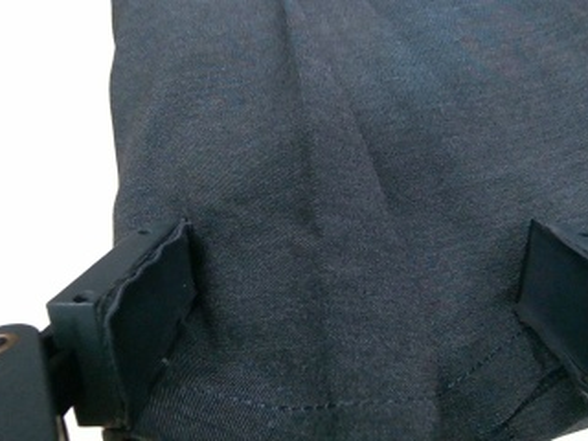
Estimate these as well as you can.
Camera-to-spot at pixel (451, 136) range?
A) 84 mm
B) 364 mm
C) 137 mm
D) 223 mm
C
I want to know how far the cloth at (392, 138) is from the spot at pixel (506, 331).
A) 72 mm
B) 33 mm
A
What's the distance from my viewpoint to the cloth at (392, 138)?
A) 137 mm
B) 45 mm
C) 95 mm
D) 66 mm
A
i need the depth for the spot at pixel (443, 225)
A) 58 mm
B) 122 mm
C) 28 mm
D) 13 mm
B
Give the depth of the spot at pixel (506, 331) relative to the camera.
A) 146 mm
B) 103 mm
B
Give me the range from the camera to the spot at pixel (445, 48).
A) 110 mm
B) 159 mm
B
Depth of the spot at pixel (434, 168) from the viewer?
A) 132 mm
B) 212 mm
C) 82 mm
A
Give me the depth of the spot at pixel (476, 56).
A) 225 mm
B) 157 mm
B
